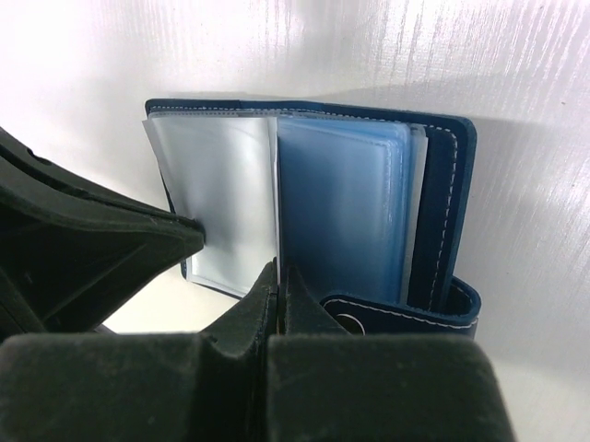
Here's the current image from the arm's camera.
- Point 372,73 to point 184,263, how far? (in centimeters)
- The distance is about 15 cm.
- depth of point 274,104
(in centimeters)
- About 15 cm from the camera.
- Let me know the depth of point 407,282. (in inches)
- Somewhere near 5 in.
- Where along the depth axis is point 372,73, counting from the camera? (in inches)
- The depth is 5 in.
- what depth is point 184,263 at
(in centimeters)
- Looks like 21 cm.
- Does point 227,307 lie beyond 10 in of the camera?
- Nope.
